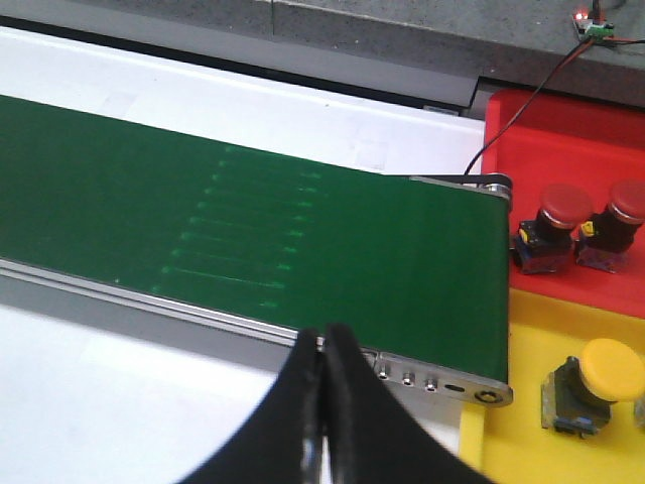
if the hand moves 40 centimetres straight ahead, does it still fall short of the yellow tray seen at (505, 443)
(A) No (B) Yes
A

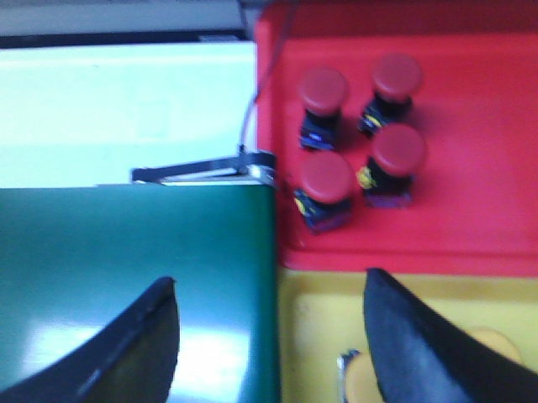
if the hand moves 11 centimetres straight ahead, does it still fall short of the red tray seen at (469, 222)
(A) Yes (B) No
A

